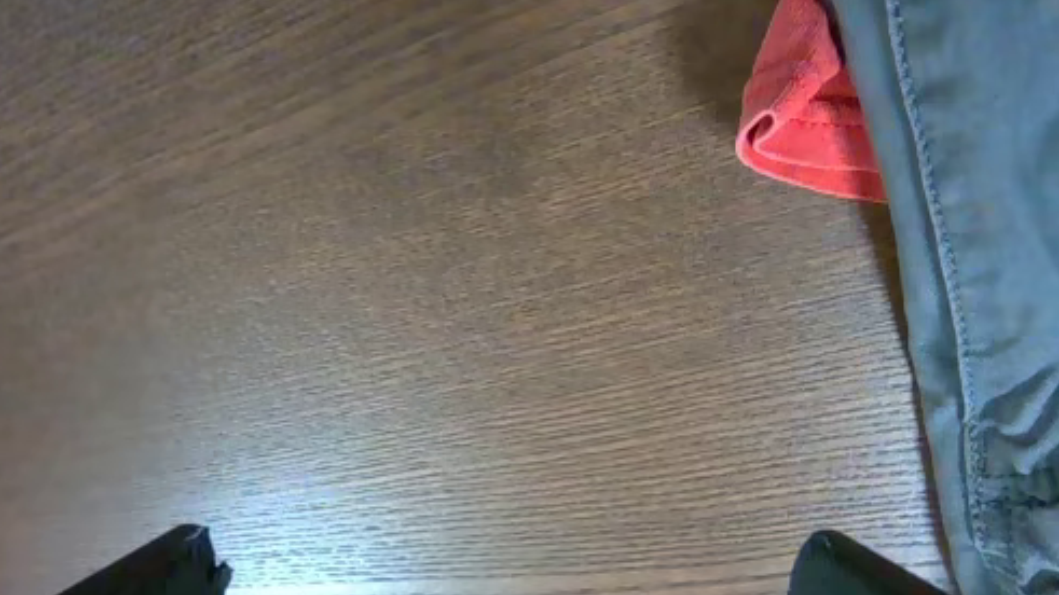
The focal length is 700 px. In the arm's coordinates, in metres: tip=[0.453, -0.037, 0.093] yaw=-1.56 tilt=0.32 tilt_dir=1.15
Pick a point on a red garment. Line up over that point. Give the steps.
Red garment: at (801, 141)
Where the gripper would land: (614, 335)
Offset right in the picture ≈ 0.040 m
Offset up in the picture ≈ 0.052 m
Picture right, in the arm's axes = (cos(yaw), sin(yaw)) = (cos(-1.56), sin(-1.56)) = (0.011, -1.000)
Picture up, in the arm's axes = (-sin(yaw), cos(yaw)) = (1.000, 0.011)
Move = offset right * picture right + offset up * picture up = 0.040 * (0.011, -1.000) + 0.052 * (1.000, 0.011) = (0.052, -0.039) m
Target = tip + move = (0.453, -0.037) + (0.052, -0.039) = (0.505, -0.076) m
Length of the move = sqrt(0.052^2 + (-0.039)^2) = 0.065 m
Lined up already (within 0.02 m)? 0.065 >= 0.02, so no
